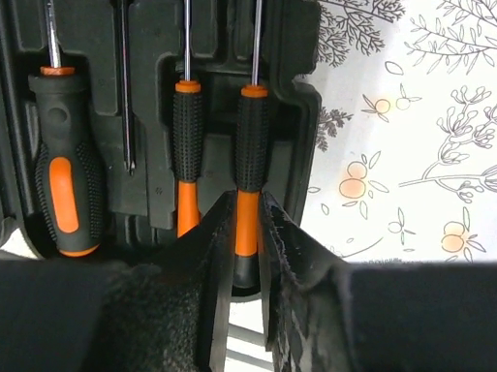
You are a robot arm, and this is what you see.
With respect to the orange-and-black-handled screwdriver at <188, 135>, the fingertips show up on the right side of the frame.
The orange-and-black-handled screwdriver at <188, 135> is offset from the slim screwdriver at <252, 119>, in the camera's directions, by 2.8 cm left, 0.6 cm down and 1.0 cm forward.
